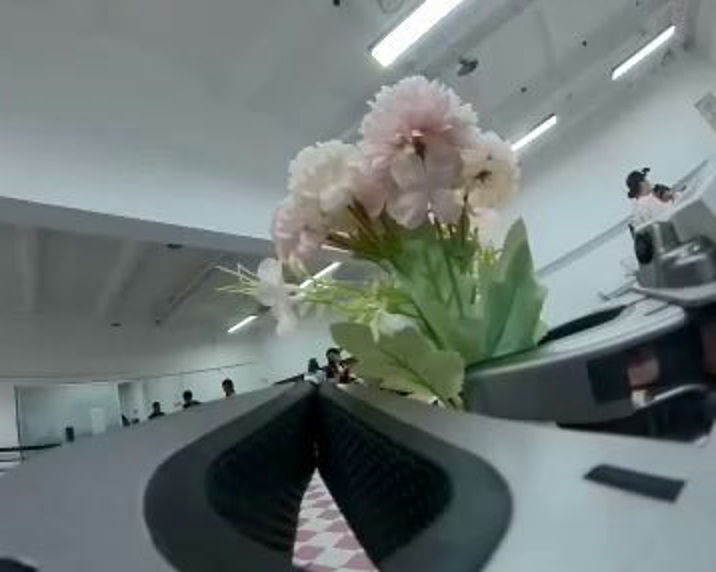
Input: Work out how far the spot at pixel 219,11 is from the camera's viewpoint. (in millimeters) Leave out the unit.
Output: 1444
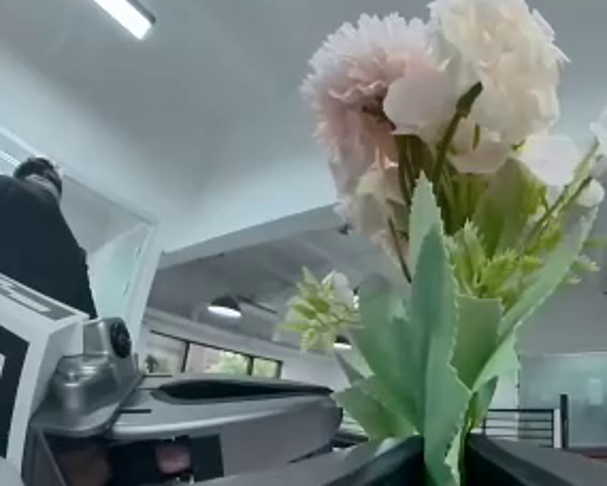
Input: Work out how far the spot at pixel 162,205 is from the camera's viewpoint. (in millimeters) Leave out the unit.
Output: 3199
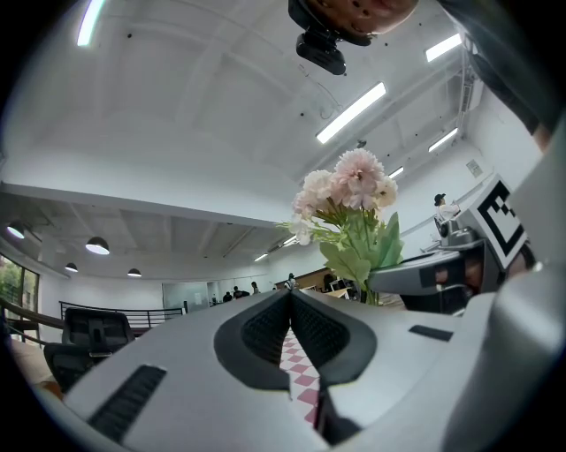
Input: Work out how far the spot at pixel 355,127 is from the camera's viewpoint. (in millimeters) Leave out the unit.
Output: 2009
